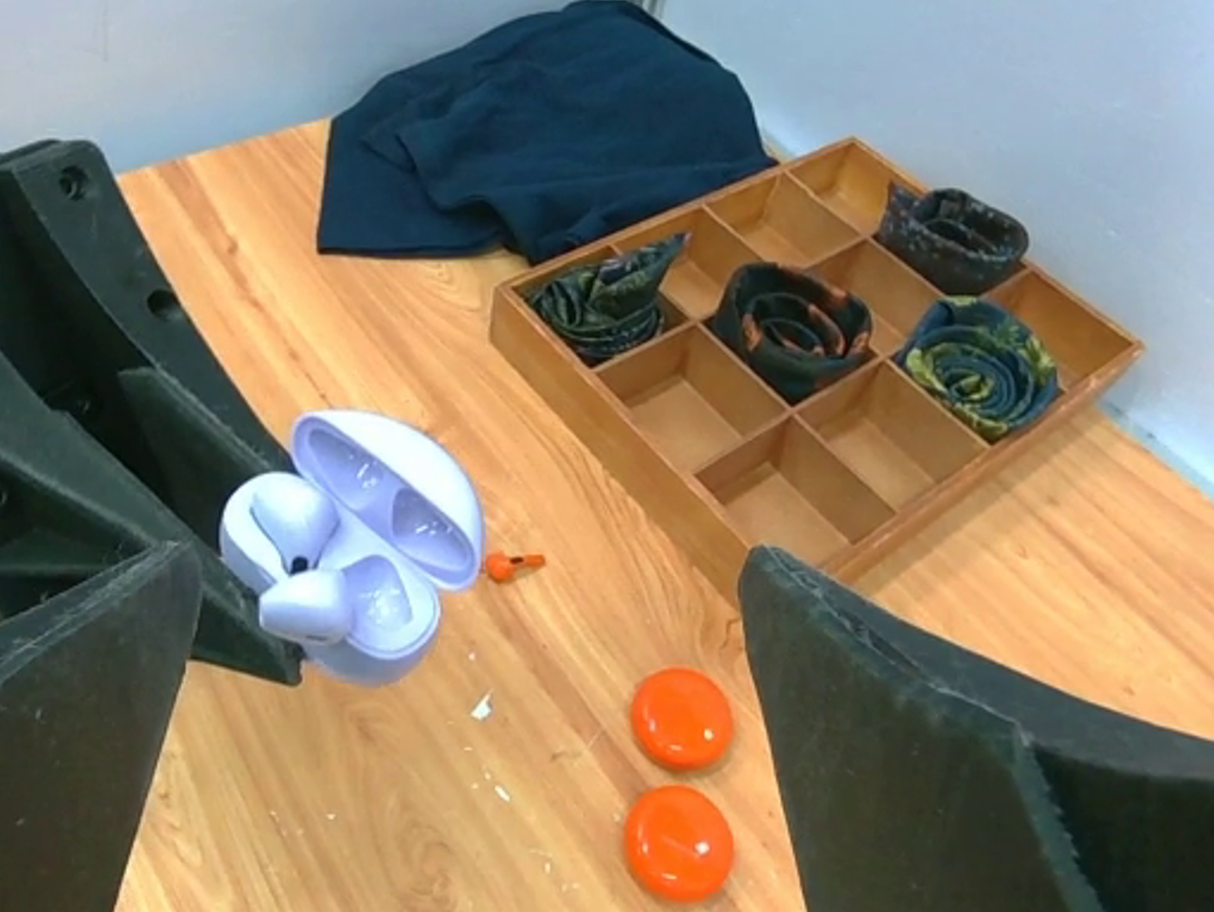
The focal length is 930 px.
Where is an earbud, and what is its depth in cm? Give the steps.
Pixel: (293, 513)
Opposite edges: (271, 475), (320, 554)
Apparent span = √((320 − 271)² + (554 − 475)²) = 93 px
True span ≈ 1.9 cm
Depth = focal length × true span ÷ apparent span = 930 × 1.9 ÷ 93 = 19.0 cm
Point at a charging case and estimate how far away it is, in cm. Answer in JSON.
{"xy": [405, 544], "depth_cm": 18.2}
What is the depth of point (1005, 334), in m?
0.58
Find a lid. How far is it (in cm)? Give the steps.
Pixel: (384, 467)
Opposite edges: (313, 413), (481, 550)
Apparent span = √((481 − 313)² + (550 − 413)²) = 217 px
True span ≈ 4.2 cm
Depth = focal length × true span ÷ apparent span = 930 × 4.2 ÷ 217 = 18.0 cm
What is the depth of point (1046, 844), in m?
0.07
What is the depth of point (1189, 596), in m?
0.54
